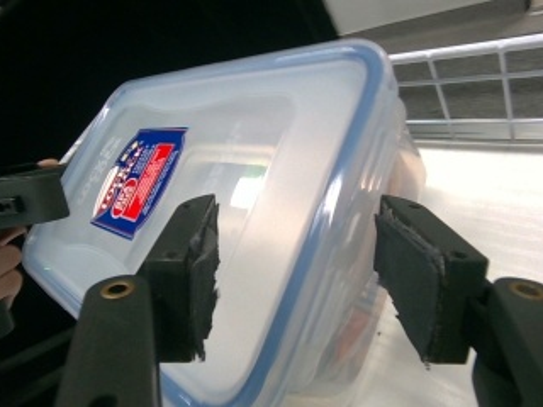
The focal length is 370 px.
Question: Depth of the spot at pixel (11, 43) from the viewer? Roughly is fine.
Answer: about 36 in

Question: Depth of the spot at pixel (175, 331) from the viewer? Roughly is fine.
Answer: about 3 in

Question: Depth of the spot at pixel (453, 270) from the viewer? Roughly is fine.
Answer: about 3 in

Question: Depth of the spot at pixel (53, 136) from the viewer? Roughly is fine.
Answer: about 41 in

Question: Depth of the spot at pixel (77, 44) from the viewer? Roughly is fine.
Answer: about 41 in

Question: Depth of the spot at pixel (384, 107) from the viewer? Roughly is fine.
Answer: about 5 in

